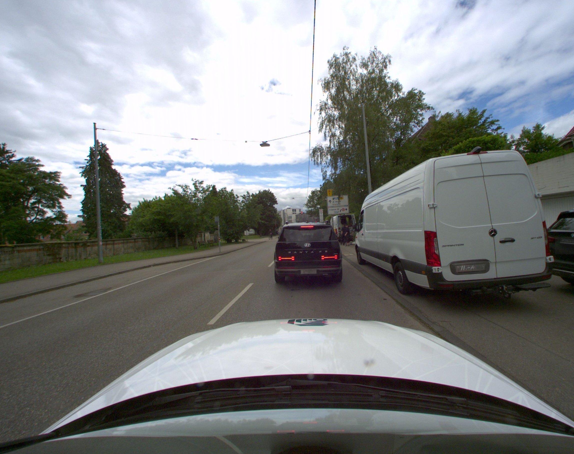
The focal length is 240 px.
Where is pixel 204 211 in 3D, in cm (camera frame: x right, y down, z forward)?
(-763, -144, 2342)

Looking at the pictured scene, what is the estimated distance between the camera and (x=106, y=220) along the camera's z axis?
46783mm

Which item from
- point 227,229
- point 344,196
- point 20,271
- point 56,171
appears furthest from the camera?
point 56,171

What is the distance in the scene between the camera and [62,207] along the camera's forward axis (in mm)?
43445

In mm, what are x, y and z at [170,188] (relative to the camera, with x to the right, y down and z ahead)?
(-10163, -3315, 22207)

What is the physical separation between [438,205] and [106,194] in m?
55.7

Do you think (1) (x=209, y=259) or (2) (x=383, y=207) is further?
(1) (x=209, y=259)

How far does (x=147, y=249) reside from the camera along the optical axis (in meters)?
25.5

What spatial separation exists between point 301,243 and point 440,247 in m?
3.09

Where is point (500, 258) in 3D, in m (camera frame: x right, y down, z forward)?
(3.41, 0.49, 3.63)

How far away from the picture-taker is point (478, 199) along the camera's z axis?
371 cm

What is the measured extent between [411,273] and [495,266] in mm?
1288

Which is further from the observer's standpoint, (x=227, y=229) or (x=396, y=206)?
(x=227, y=229)

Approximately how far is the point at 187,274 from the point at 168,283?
1550 millimetres

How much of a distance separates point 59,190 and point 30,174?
13.2 feet

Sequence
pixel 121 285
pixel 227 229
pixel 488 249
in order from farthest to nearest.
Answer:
pixel 227 229 > pixel 121 285 > pixel 488 249

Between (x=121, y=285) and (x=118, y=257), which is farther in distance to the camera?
(x=118, y=257)

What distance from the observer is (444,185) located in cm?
384

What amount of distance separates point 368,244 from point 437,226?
3.86 m

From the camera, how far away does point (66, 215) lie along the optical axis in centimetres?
4723

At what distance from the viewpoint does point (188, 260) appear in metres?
16.1

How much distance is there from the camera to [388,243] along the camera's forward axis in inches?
221

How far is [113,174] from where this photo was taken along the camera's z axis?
49.3 metres
